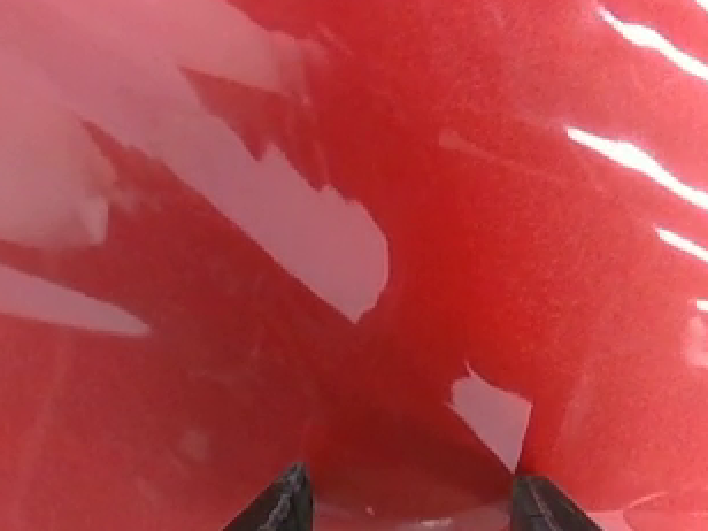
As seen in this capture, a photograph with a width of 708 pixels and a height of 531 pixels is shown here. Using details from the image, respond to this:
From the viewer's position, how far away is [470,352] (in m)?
0.142

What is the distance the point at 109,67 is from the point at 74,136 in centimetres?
1.2

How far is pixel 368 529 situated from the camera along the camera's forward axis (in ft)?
0.501

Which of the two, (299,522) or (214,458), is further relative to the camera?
(214,458)

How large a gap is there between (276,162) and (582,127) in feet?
0.147

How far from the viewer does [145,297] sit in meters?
0.147

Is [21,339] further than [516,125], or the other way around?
[21,339]

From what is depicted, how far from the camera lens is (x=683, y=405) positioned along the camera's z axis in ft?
0.455

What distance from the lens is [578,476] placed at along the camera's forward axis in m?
0.146

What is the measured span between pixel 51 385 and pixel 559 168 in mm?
89

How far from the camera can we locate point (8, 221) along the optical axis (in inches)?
5.76

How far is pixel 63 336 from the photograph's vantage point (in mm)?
151

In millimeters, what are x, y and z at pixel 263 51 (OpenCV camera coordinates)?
(-12, -30, 134)

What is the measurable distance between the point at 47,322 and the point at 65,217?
1.8cm

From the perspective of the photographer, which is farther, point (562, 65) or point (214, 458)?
point (214, 458)

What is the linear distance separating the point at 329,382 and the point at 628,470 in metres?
0.051

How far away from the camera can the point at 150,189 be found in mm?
142

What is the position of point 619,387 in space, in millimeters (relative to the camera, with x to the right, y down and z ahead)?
(42, 19, 140)

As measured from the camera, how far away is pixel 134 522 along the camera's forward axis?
0.158 metres

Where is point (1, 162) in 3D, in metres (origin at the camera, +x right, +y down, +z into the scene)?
(-0.053, -0.015, 0.143)

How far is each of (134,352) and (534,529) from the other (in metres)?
0.071
